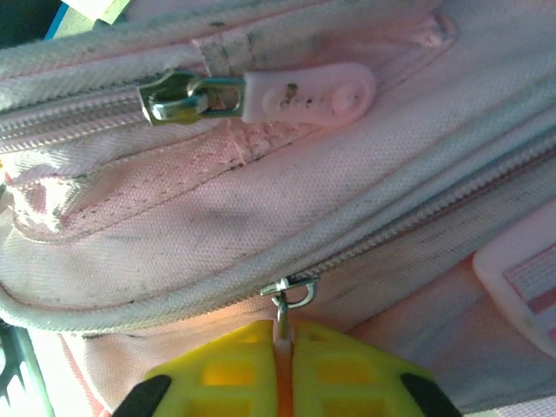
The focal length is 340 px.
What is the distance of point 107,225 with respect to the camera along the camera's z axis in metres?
0.081

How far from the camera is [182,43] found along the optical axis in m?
0.069

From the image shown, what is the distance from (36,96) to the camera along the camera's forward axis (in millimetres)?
67

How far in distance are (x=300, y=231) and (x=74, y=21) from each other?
57.3 cm

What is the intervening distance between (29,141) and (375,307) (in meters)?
0.094

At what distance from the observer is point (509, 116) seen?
3.01 inches

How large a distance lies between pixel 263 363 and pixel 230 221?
0.031 metres

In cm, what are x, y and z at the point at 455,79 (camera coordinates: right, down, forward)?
(4.2, -3.2, 8.1)

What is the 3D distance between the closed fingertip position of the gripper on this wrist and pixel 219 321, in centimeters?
2.3

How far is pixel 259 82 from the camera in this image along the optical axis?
0.231 feet

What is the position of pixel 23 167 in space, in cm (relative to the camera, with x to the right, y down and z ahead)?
(-5.6, -1.0, 7.4)

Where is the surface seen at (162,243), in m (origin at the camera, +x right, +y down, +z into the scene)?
(-0.027, 0.007, 0.079)

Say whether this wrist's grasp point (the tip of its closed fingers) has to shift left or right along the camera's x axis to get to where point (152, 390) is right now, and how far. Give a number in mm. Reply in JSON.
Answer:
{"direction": "left", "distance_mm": 23}

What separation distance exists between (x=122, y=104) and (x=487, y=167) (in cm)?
8.4

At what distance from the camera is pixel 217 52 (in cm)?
6.9

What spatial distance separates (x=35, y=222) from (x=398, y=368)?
0.088m

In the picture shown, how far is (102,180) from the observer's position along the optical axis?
77mm

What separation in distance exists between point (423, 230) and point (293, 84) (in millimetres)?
52

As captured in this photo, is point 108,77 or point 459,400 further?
point 459,400

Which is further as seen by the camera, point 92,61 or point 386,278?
point 386,278

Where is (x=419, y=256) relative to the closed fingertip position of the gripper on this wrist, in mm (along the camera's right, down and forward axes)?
(37, -22, 0)

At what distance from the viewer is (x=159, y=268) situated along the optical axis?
0.079 metres

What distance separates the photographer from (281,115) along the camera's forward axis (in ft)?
0.247

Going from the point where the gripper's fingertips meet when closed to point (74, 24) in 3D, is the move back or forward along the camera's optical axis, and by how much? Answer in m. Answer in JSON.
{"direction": "forward", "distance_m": 0.385}
